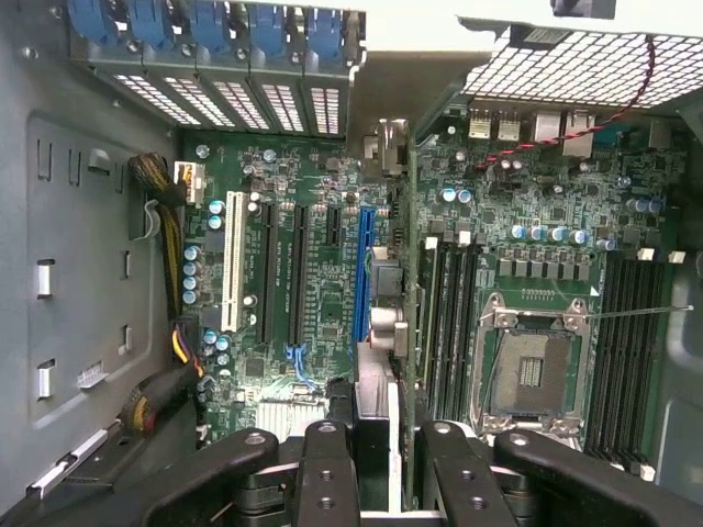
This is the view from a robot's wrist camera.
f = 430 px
> Estimate, in the real 3D scene, the distance from the gpu seen at (379, 362) to the spot at pixel (259, 403). [metres] Reply in plain English.
Looks like 0.17 m.
> Of the spot at pixel (57, 115) and the bare CPU socket seen at (534, 368), which one is farther from the camera? Reply in plain English.
The bare CPU socket seen at (534, 368), I'd say.
> what's the gap in depth from the gpu seen at (379, 362) to the spot at pixel (337, 286)
[metres] Reply in plain English.
0.14 m, approximately.
> Camera distance of the spot at pixel (192, 406), in metres? Reply in plain English.
Somewhere near 0.26 m.
